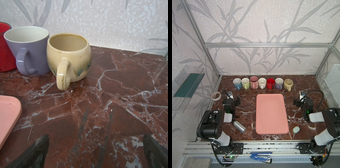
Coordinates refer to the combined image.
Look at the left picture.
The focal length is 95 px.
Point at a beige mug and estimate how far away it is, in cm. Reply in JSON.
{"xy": [68, 58], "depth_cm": 18.2}
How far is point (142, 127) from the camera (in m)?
0.19
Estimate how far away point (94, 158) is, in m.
0.15
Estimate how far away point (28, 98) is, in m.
0.20
